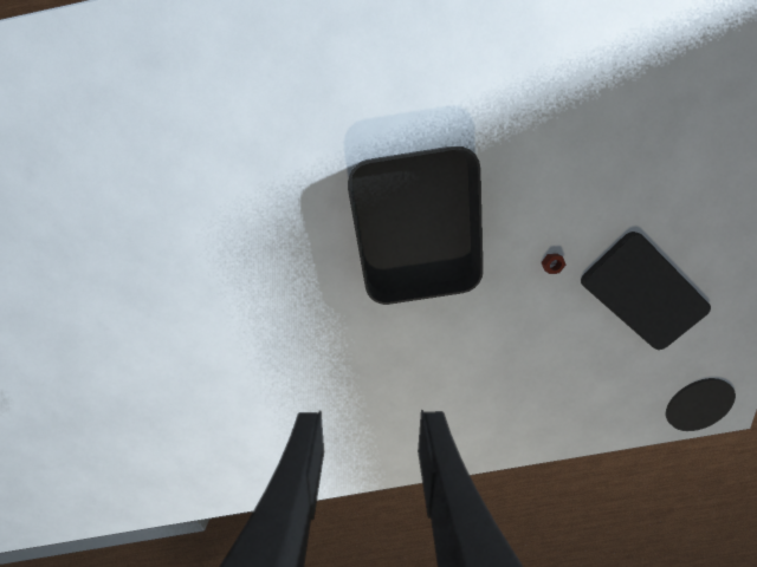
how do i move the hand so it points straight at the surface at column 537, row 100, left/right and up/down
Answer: 149mm right; 107mm up.
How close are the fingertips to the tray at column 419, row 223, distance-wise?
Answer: Approx. 263mm.
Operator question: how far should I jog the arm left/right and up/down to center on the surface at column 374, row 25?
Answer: 4mm right; 161mm up.
